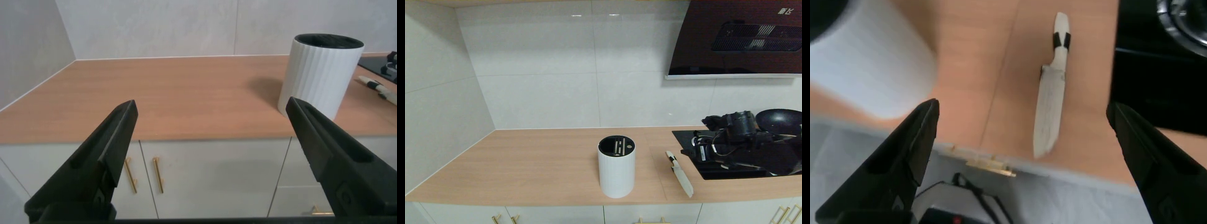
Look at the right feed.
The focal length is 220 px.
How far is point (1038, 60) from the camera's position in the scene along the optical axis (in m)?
0.380

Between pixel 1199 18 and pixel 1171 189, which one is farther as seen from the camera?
pixel 1199 18

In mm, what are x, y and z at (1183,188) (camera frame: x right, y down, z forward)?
(57, 25, 72)

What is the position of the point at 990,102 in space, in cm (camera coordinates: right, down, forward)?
(-3.0, -1.6, 36.4)

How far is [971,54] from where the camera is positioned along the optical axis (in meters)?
0.399

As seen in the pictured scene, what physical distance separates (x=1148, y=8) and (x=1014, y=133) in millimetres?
322

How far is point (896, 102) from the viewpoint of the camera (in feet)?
1.202

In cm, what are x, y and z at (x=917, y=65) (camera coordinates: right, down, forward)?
(-15.0, -7.7, 36.5)

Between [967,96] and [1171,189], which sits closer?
[1171,189]

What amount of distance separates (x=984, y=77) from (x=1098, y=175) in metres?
0.234

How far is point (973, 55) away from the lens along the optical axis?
15.64 inches

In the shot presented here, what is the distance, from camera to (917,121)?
103 mm

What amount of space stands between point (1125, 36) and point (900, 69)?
0.371 metres

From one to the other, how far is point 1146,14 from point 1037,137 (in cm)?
29.1

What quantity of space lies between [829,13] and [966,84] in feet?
0.643

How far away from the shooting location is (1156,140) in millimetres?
91

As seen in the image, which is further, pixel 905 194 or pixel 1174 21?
pixel 1174 21

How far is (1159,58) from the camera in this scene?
356mm

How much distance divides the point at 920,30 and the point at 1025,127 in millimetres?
282

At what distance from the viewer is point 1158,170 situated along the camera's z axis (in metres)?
0.084

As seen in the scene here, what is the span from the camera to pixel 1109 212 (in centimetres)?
100.3
